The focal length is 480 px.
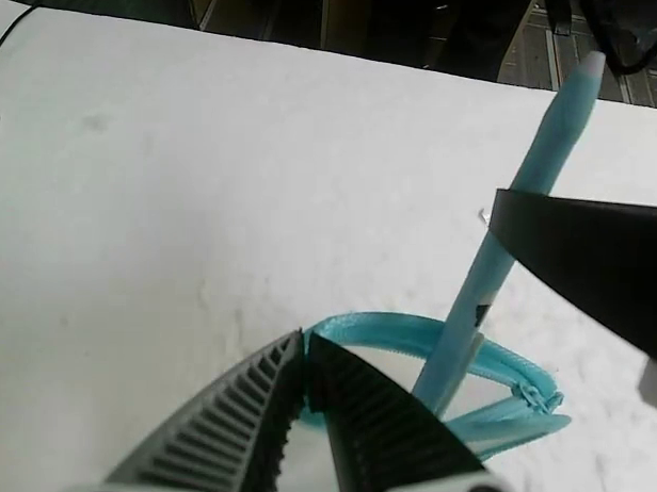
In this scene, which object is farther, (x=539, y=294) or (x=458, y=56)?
(x=458, y=56)

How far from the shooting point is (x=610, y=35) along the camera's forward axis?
1.689 metres

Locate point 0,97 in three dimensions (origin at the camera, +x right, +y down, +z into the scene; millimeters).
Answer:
(-328, -149, 482)

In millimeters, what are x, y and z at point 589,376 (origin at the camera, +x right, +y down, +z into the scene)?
(205, 103, 381)

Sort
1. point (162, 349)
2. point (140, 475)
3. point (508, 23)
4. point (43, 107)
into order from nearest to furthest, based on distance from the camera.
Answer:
point (140, 475) → point (162, 349) → point (43, 107) → point (508, 23)

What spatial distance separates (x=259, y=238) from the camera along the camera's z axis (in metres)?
0.422

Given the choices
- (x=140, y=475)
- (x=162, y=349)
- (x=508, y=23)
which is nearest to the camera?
(x=140, y=475)

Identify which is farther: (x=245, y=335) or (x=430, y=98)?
(x=430, y=98)

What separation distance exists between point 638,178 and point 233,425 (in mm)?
522

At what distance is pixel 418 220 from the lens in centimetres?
44.3

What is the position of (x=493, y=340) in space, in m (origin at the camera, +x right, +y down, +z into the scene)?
(0.133, 0.076, 0.391)

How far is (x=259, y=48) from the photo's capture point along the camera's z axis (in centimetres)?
54.2

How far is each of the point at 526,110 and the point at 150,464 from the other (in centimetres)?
53.5

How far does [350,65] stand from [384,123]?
0.090 metres

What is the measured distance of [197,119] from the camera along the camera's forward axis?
48.5 centimetres

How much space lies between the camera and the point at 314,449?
1.118 feet

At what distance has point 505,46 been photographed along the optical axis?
117.7 centimetres

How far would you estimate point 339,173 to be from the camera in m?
0.464

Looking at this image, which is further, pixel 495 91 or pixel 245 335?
pixel 495 91

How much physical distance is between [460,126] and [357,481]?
470mm

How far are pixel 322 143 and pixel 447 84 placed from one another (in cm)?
16.5

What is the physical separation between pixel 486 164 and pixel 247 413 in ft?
1.429

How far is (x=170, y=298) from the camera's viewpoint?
0.389 meters
